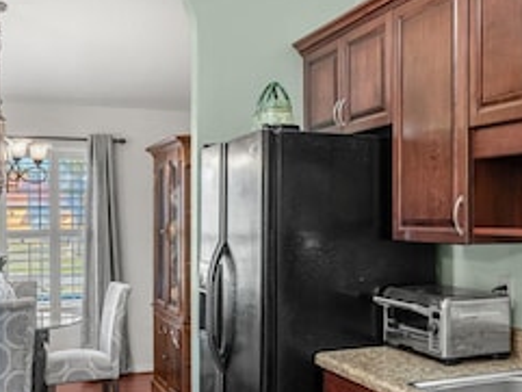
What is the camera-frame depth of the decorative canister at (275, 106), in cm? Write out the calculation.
Opposite edges: (275, 80), (275, 127)
Physical span across the view ~ 18.5 cm
Apparent span = 127 - 80 = 47 px
Focal length ~ 760 px
Distance from the camera = focal length * physical span / apparent span = 760 * 18.5 / 47 = 299.1 cm
